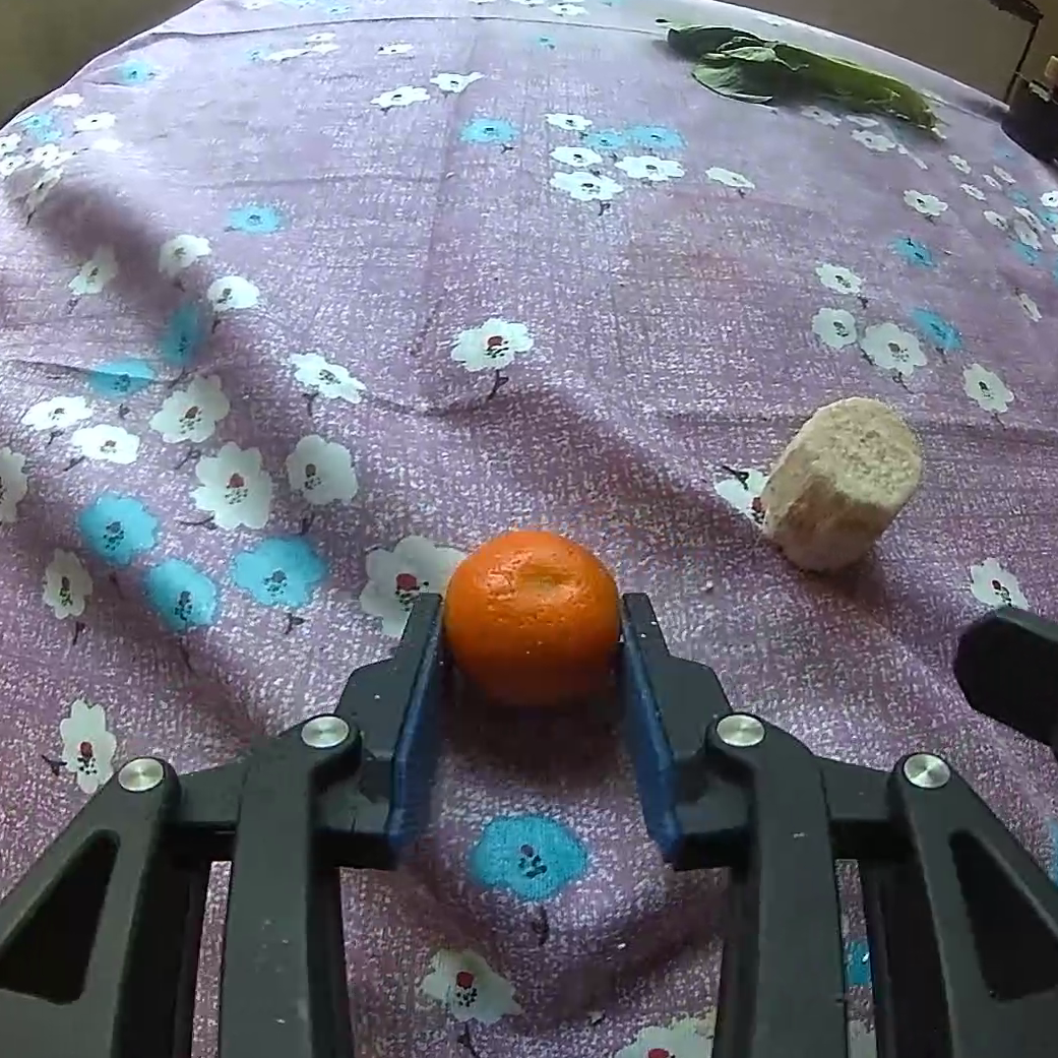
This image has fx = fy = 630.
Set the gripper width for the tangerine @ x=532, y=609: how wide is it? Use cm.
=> about 3.1 cm
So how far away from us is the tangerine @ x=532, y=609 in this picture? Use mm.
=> about 105 mm
